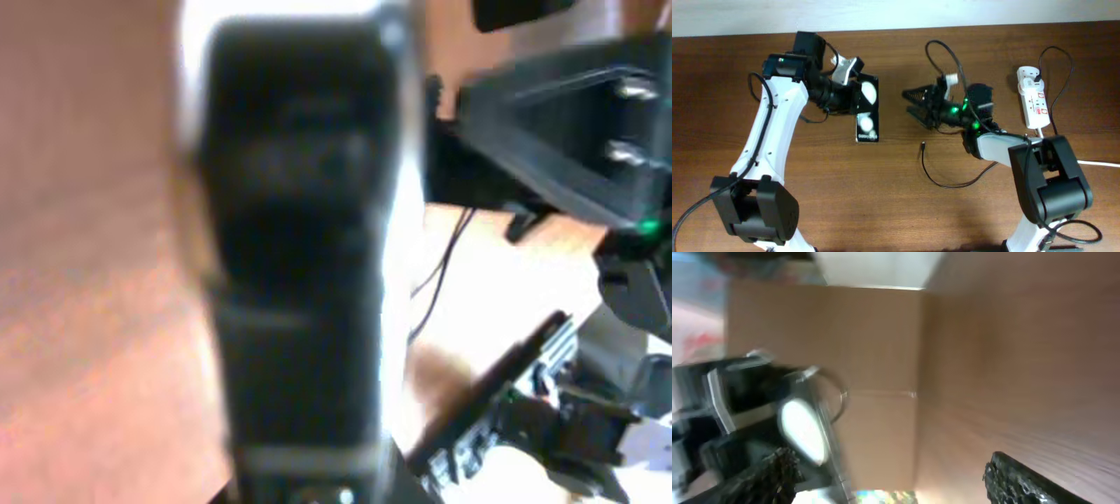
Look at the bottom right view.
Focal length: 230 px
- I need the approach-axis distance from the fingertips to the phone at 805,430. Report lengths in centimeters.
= 6.5
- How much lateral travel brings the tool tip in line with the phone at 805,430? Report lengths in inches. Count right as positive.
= -2.6
